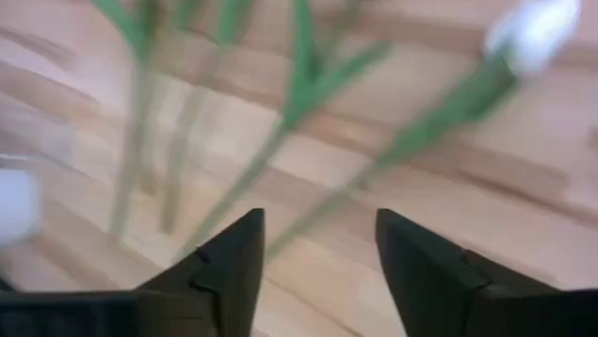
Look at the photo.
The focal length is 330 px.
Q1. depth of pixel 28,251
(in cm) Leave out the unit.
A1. 40

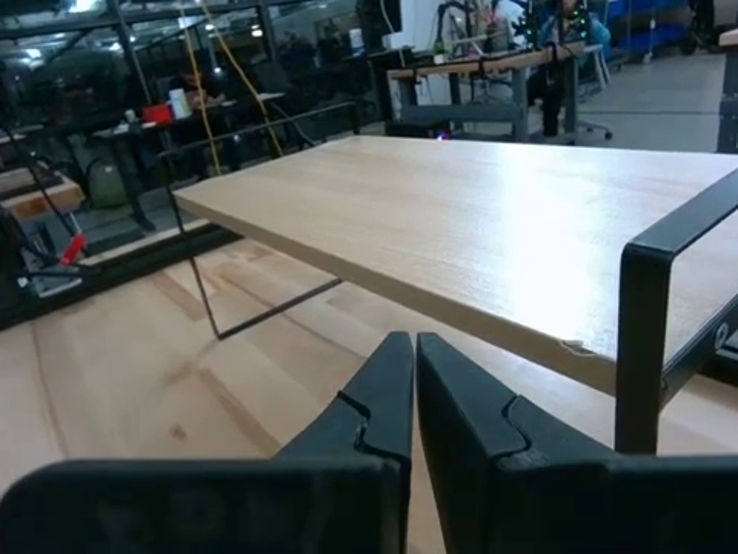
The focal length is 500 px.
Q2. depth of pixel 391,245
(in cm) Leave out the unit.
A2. 23

